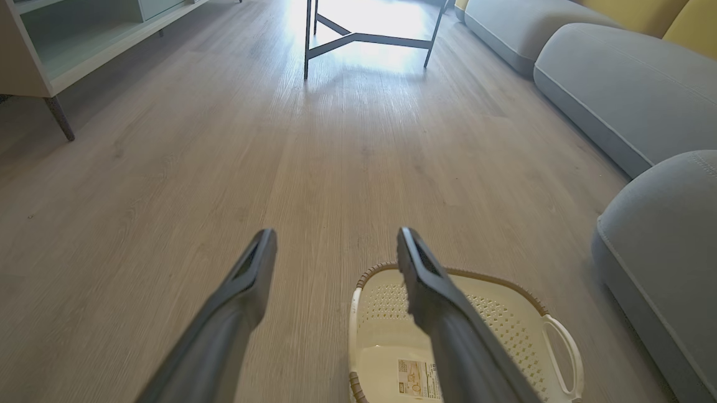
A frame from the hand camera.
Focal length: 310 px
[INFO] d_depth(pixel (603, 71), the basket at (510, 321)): 0.663m
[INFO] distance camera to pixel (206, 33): 1.584m
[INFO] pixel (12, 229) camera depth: 0.600m
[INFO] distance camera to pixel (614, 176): 1.091m
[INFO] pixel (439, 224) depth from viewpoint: 0.792m
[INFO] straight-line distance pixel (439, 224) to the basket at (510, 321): 0.324m
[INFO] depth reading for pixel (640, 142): 0.996m
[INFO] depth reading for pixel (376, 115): 1.164m
